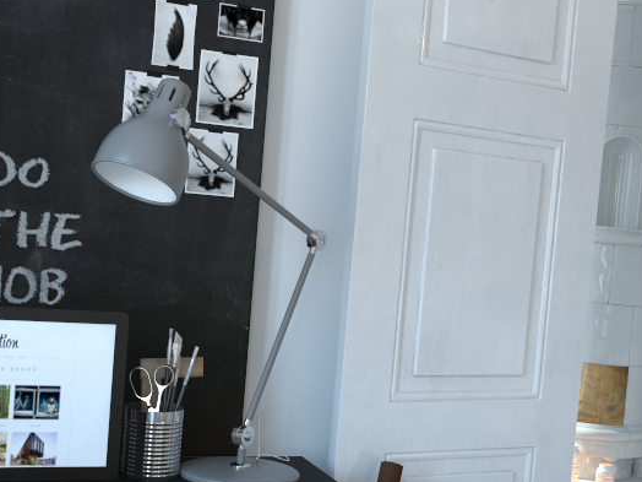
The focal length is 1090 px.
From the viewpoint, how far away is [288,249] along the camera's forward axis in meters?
2.39

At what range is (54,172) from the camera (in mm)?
2158

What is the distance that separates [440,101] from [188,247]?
24.3 inches

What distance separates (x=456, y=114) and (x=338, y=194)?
0.31m

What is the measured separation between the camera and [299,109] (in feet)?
7.81

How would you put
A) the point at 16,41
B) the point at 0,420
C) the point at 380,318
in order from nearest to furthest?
the point at 0,420 → the point at 16,41 → the point at 380,318

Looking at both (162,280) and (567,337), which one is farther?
(567,337)

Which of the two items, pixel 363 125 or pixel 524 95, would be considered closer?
pixel 363 125

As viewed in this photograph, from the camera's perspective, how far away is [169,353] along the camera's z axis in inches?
81.4

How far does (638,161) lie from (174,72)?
394 centimetres

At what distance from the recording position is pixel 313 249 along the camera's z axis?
7.25ft

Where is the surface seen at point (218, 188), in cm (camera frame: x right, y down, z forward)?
(-21, -11, 227)

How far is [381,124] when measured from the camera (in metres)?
2.26

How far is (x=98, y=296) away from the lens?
220 centimetres

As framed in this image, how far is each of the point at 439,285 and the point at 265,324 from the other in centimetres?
39

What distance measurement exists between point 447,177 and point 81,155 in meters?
0.77

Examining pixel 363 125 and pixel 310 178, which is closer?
pixel 363 125

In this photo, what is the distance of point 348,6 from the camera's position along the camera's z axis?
2.41 meters

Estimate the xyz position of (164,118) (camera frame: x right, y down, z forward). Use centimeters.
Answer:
(-25, -20, 178)

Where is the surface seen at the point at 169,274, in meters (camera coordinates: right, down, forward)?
(-0.31, 0.07, 2.24)

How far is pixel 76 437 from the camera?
1.87m

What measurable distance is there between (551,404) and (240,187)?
0.90 meters

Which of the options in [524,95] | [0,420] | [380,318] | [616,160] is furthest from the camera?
[616,160]
